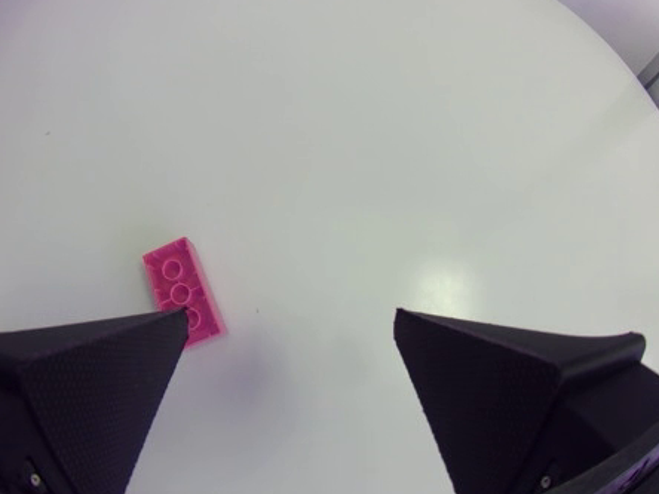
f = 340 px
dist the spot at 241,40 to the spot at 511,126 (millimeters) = 262
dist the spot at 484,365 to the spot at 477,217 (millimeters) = 190
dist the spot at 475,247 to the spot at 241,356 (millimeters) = 176
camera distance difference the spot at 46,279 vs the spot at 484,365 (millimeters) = 125
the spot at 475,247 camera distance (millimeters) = 229
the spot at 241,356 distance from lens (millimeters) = 197
